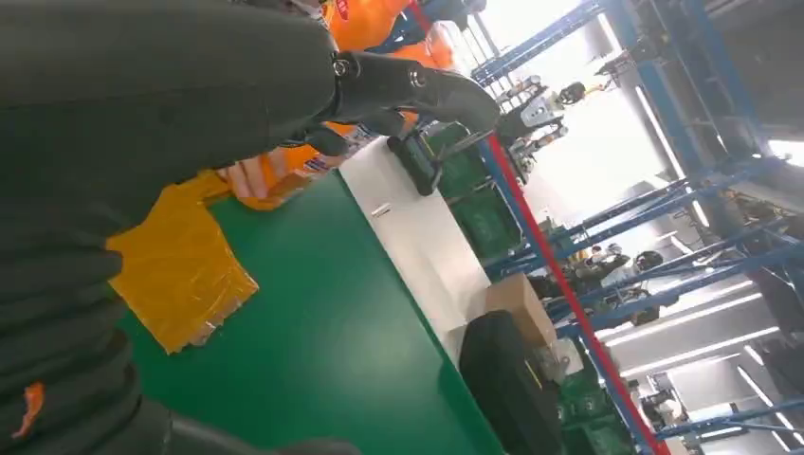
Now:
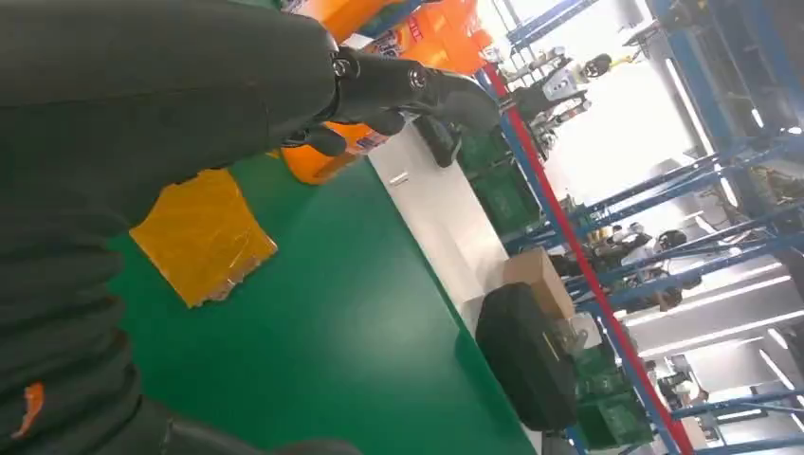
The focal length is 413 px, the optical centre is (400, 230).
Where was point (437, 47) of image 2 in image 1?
hidden
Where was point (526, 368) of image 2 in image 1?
[509, 397]
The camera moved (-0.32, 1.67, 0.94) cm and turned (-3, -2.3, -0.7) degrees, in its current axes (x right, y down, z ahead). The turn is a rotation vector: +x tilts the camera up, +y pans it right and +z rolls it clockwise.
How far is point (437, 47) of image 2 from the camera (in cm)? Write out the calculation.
Same point in image 1: hidden, so can't triangulate
Depth by eye ≈ 49.9 cm
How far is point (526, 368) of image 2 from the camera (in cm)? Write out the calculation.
Same point in image 1: (509, 397)
Lens distortion: small
With the camera's turn undone = (509, 397) rotated by (3, 2.3, 0.7) degrees = (523, 375)
Disparity in y = 375 − 368 = 7 px, too small to triangulate
Depth by eye ≈ 76.7 cm
